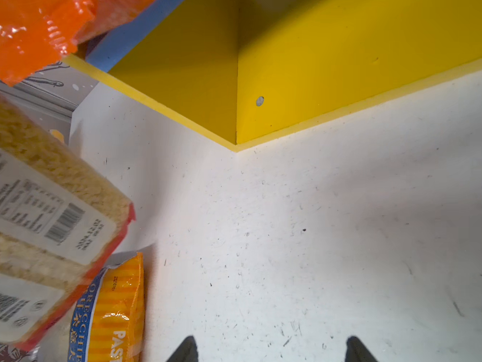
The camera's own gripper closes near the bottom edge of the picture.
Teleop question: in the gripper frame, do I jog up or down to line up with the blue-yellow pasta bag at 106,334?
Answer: Down.
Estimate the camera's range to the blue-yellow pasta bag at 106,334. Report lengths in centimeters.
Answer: 28.6 cm.
